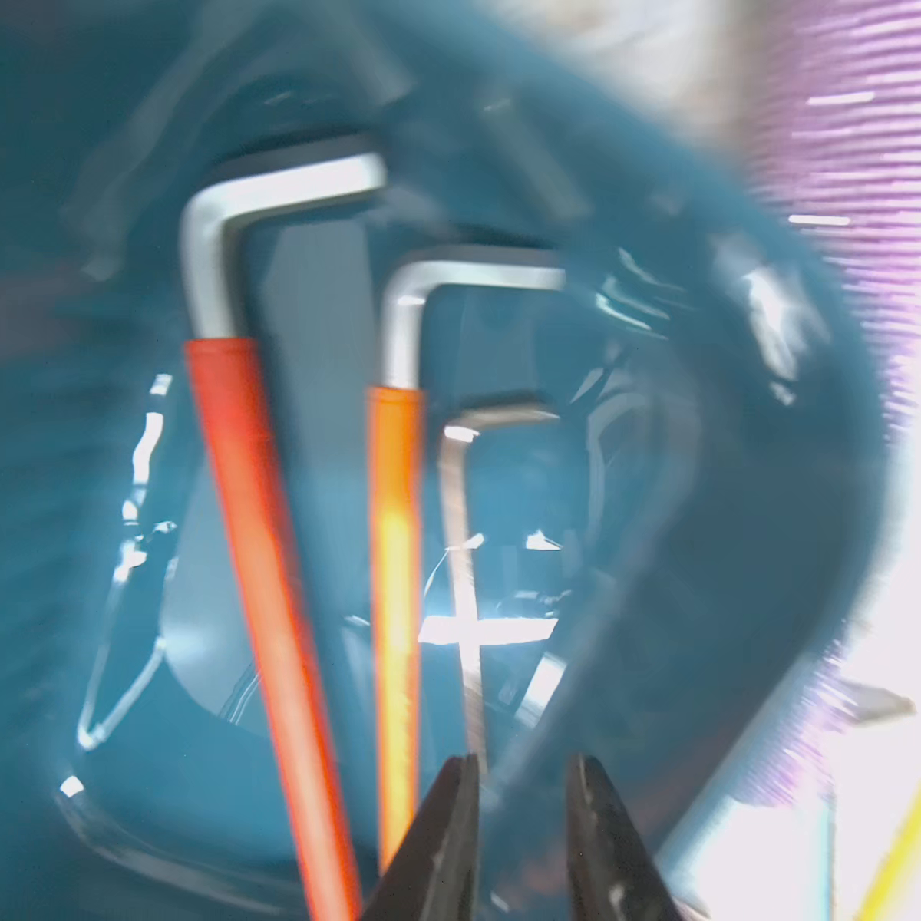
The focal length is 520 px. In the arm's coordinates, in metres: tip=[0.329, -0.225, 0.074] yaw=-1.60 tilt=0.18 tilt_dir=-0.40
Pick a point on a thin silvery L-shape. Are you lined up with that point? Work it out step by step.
Thin silvery L-shape: at (458, 510)
Going straight down, the gripper lands at: (518, 589)
Error right in the image ~ -0.018 m
Error up in the image ~ 0.023 m
Image right, in the arm's axes = (cos(yaw), sin(yaw)) = (cos(-1.60), sin(-1.60)) = (-0.029, -1.000)
Image up, in the arm's axes = (-sin(yaw), cos(yaw)) = (1.000, -0.029)
Move = error right * image right + error up * image up = -0.018 * (-0.029, -1.000) + 0.023 * (1.000, -0.029) = (0.024, 0.017) m
Goal = tip + move = (0.329, -0.225) + (0.024, 0.017) = (0.353, -0.208) m
Distance to move = sqrt(0.024**2 + 0.017**2) = 0.029 m
Lined up (within 0.02 m)? 0.029 >= 0.02, so no
